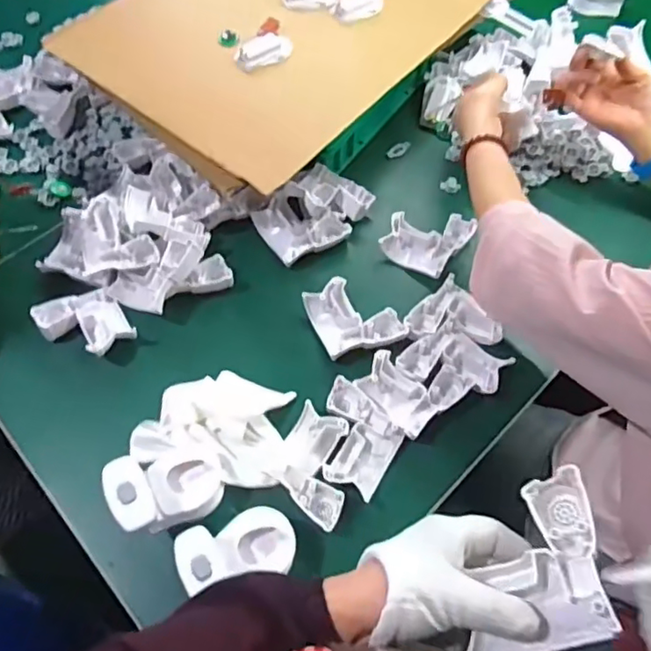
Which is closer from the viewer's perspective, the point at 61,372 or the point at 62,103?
the point at 61,372

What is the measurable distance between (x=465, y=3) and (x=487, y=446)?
0.705 metres

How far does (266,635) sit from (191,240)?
18.62 inches

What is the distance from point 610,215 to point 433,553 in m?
0.632

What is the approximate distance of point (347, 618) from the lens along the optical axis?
0.365 m

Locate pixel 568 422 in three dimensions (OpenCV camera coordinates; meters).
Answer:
(0.360, 0.141, 0.896)

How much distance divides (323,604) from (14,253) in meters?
0.603

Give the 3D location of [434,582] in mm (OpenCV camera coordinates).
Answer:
(65, 153, 367)

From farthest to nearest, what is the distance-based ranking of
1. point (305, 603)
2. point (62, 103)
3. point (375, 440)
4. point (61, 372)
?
point (62, 103) → point (61, 372) → point (375, 440) → point (305, 603)

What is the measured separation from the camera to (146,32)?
2.769 feet

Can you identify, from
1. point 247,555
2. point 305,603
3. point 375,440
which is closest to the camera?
point 305,603

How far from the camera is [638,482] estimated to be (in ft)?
2.176

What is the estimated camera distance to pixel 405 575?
1.209 feet

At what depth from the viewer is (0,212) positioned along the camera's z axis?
2.561 feet

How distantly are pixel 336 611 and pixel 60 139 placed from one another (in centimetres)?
75.7

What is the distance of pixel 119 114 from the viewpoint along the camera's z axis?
0.878m

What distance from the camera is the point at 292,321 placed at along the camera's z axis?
2.442ft

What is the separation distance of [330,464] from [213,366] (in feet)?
0.656

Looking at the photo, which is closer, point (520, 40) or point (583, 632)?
point (583, 632)

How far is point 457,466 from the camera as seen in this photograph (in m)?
0.664

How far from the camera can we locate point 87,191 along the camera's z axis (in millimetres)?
813

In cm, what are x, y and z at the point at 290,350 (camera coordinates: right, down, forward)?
(-4.4, 2.9, 73.0)

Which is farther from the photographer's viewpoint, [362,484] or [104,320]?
[104,320]
